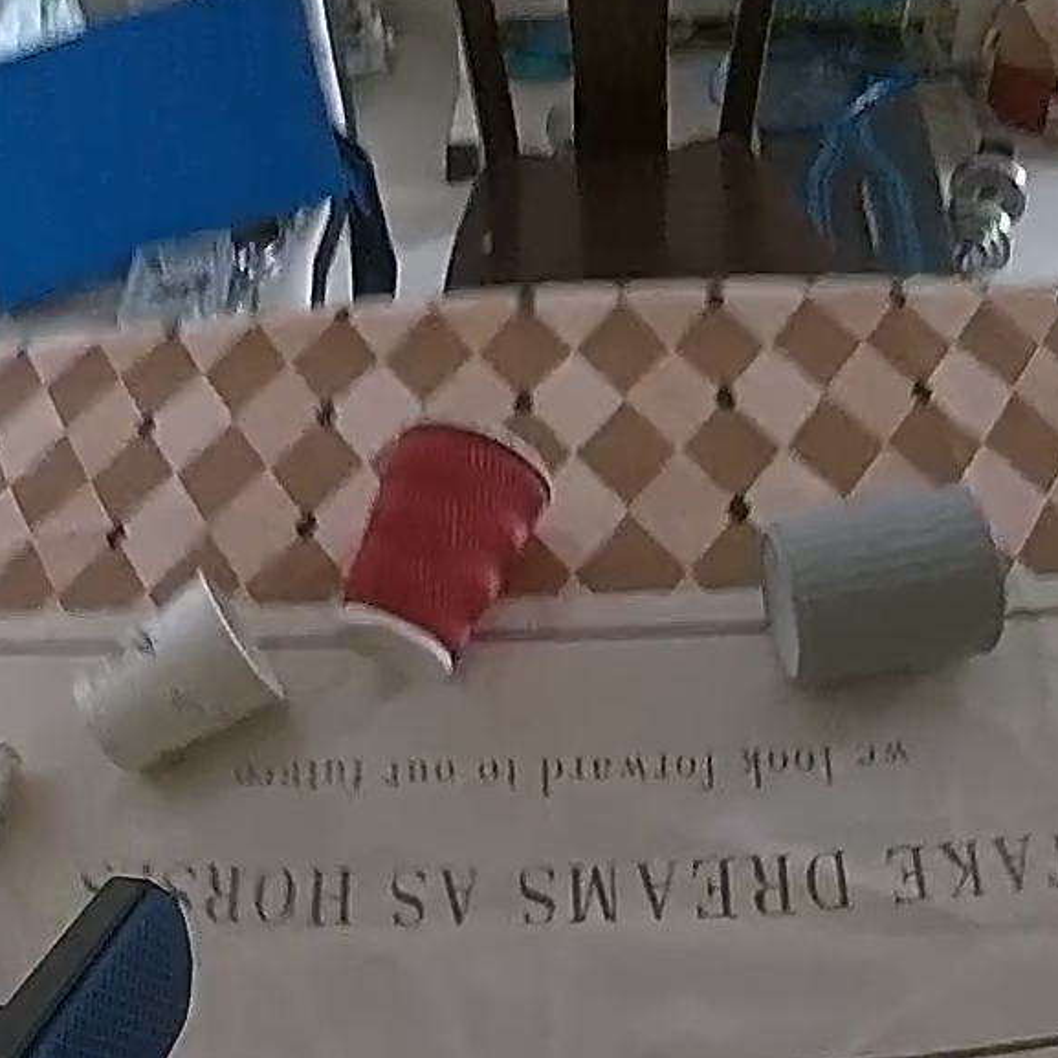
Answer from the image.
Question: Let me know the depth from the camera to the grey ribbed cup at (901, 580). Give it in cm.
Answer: 51.1 centimetres

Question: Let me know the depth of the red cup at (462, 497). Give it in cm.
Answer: 54.4 centimetres

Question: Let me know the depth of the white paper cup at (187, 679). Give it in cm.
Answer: 49.9 centimetres

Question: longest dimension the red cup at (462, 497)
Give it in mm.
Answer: 117 millimetres

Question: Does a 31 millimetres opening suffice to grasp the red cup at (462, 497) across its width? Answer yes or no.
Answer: No

